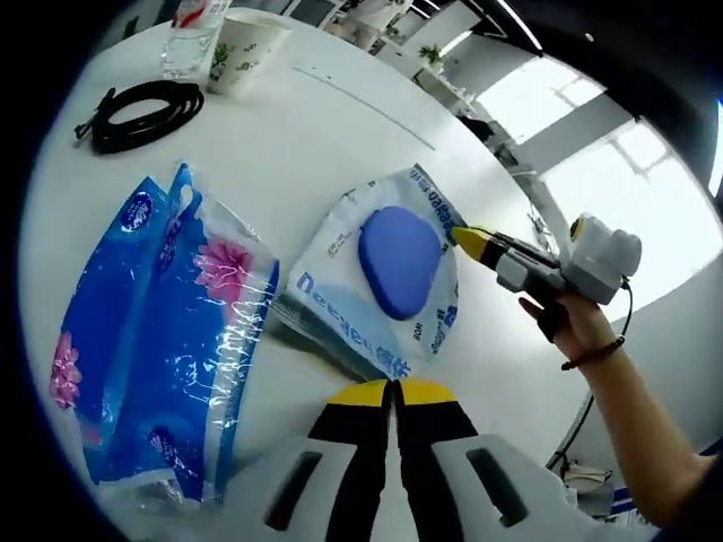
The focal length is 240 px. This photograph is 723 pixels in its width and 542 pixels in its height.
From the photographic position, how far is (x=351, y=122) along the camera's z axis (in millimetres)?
245

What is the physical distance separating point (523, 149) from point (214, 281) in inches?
128.91

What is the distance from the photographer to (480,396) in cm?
19.2

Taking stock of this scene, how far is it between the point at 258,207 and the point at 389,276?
0.098 meters

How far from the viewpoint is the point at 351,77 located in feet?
1.078

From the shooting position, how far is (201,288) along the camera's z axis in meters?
0.088

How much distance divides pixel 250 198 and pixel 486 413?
0.263 meters

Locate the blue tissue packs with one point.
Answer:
[159, 339]

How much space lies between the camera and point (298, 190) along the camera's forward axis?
0.512 ft

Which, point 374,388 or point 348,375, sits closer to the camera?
point 374,388

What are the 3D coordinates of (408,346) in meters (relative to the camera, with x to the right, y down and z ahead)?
(0.016, 0.045, 0.156)

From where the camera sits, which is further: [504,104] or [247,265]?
[504,104]

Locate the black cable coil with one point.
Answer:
(145, 114)

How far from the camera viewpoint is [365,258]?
15.6 cm

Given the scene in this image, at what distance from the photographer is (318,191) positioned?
0.167 meters

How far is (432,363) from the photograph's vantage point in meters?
0.170

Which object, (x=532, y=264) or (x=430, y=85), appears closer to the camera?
(x=532, y=264)

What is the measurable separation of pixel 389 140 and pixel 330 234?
209mm

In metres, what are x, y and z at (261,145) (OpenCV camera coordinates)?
(-0.097, -0.105, 0.148)
